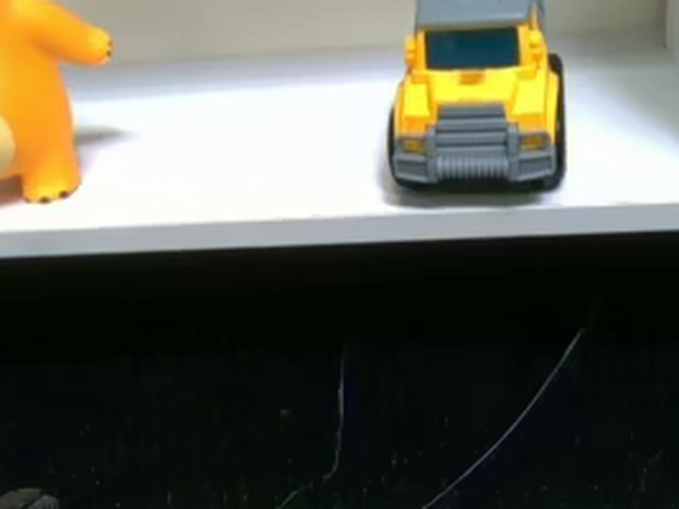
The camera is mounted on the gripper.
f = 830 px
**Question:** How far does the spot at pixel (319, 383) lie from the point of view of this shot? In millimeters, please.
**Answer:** roughly 372 millimeters

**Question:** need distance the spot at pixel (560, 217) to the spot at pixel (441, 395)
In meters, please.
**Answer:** roughly 0.107 meters

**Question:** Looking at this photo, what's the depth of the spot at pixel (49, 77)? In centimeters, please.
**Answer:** roughly 34.0 centimeters

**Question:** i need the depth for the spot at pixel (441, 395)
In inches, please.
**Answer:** roughly 13.9 inches

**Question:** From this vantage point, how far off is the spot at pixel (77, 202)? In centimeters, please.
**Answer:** roughly 33.8 centimeters

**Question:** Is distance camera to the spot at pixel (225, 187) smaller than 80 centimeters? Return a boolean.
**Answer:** true

